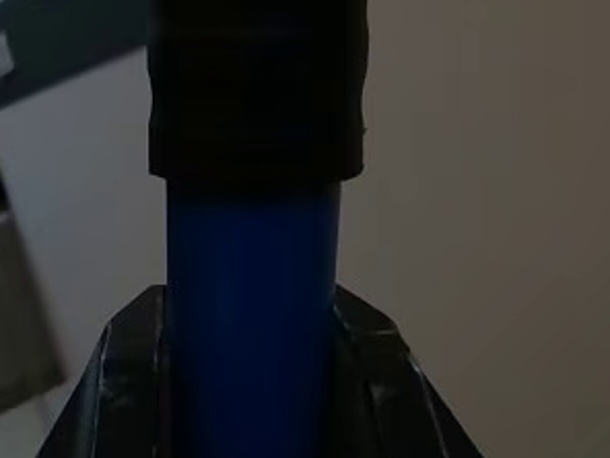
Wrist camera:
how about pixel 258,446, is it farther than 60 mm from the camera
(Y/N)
Y

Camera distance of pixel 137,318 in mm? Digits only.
88

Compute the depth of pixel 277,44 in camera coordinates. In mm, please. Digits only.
73

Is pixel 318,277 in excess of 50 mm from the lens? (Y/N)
Y

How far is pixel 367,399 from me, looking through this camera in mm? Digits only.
80

